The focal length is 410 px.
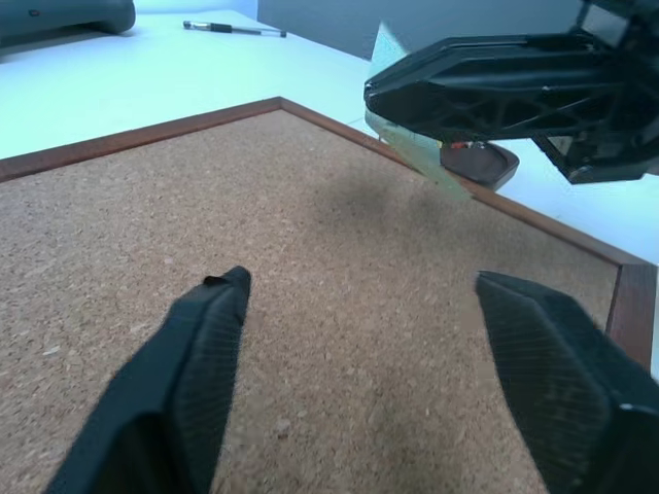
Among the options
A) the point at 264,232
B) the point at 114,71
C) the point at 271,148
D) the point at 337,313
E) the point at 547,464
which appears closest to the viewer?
the point at 547,464

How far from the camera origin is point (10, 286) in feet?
0.475

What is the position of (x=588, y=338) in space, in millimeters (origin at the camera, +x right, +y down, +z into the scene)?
(44, 15, 68)

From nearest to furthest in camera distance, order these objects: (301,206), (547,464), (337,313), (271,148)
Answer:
1. (547,464)
2. (337,313)
3. (301,206)
4. (271,148)

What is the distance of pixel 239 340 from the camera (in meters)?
0.105

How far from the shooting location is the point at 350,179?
256mm

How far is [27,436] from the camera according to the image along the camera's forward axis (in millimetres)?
108

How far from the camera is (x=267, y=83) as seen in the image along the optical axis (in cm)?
41.9

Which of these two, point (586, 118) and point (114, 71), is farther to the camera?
point (114, 71)

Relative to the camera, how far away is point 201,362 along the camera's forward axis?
0.234 ft

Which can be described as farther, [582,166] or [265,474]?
[582,166]

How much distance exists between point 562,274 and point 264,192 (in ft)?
0.547

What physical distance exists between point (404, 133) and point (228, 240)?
92 millimetres

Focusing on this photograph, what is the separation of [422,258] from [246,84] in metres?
0.294

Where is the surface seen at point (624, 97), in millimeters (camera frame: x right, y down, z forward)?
(92, -48, 125)

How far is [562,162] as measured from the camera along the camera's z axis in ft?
0.496

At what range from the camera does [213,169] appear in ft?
0.775

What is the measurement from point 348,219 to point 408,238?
33mm

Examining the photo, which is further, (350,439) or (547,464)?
(350,439)

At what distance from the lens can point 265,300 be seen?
162 mm

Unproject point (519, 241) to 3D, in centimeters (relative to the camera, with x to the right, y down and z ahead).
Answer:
(10.9, -0.4, 23.3)

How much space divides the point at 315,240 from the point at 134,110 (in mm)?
208

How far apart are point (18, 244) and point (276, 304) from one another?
0.107 meters
